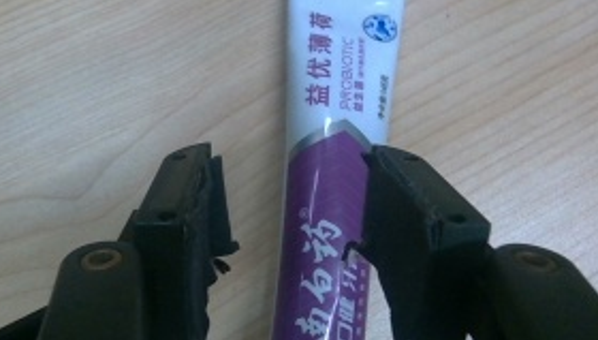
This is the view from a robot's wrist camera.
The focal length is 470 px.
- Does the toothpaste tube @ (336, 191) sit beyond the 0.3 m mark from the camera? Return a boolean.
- False
